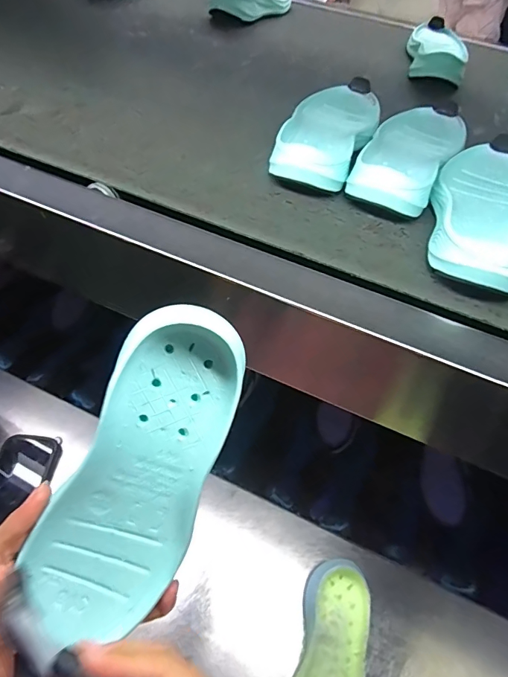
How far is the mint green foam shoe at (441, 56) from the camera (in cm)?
62.4
